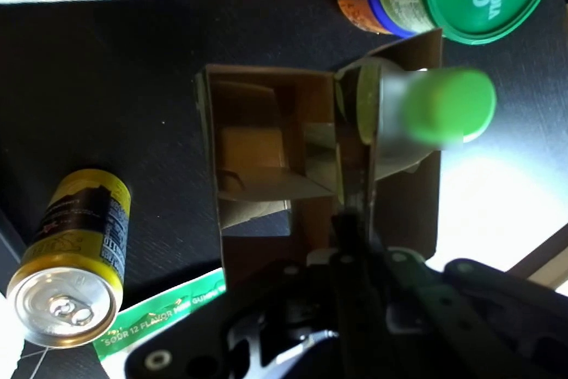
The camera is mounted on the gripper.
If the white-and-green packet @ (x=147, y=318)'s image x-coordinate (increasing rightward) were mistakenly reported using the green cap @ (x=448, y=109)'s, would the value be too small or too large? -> too large
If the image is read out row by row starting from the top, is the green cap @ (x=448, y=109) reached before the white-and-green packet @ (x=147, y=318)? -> yes
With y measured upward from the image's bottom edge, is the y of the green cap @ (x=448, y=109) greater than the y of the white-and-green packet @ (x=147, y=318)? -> yes
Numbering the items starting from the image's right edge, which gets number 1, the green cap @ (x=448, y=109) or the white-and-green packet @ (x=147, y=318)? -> the green cap
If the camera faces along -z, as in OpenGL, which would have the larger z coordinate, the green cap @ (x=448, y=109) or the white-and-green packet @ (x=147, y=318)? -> the green cap
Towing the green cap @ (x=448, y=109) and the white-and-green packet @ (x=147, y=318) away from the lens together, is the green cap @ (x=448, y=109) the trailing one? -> yes
